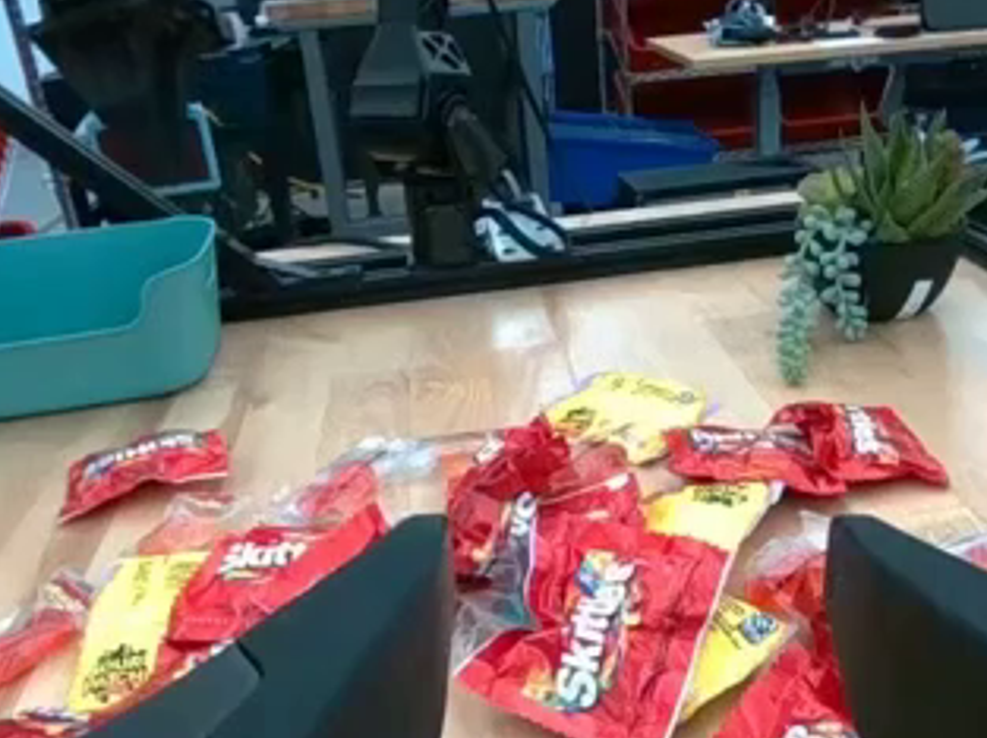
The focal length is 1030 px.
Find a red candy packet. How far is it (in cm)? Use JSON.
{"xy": [175, 458], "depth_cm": 50.9}
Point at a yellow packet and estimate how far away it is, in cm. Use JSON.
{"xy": [134, 603], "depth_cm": 38.5}
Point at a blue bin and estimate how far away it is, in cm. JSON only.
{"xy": [89, 301], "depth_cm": 66.9}
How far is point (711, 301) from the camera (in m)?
0.691
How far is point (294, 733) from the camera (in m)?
0.061
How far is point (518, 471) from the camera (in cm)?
41.5
